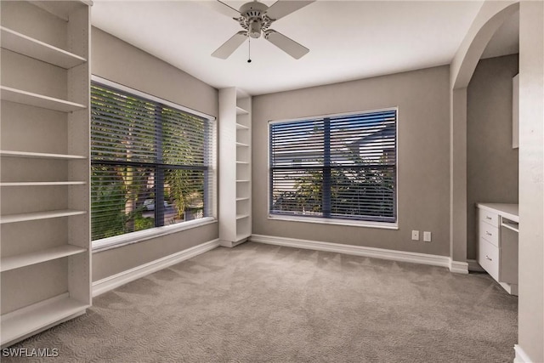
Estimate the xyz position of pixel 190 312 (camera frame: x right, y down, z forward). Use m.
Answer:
(-0.69, 1.11, 2.32)

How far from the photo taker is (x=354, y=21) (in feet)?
8.37

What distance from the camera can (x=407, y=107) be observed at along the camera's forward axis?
3734 millimetres

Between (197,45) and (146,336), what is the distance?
9.21ft

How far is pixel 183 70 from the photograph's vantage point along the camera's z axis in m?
3.72

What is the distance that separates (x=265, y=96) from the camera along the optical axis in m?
4.73

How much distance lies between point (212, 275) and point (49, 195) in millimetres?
1764

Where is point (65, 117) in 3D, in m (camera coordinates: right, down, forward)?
(-1.77, -0.54, 2.33)

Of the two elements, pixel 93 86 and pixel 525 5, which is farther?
pixel 93 86

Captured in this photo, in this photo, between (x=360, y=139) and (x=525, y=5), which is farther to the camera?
(x=360, y=139)

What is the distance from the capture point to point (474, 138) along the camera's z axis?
133 inches

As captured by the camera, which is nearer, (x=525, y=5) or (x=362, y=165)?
(x=525, y=5)

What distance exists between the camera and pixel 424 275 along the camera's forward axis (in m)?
3.22

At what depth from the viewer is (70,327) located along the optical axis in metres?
2.09

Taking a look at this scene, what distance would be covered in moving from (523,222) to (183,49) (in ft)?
11.1

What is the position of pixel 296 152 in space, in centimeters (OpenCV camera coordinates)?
(41, -49, 459)

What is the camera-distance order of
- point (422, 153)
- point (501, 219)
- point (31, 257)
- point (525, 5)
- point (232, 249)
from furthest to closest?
point (232, 249), point (422, 153), point (501, 219), point (31, 257), point (525, 5)

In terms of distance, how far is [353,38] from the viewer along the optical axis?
2.84 meters

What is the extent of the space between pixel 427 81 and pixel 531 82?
7.51 ft

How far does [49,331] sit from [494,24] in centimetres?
422

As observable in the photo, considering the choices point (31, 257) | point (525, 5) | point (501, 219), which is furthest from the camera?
point (501, 219)

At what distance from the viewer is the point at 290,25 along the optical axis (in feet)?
8.54

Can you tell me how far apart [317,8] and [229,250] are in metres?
3.36
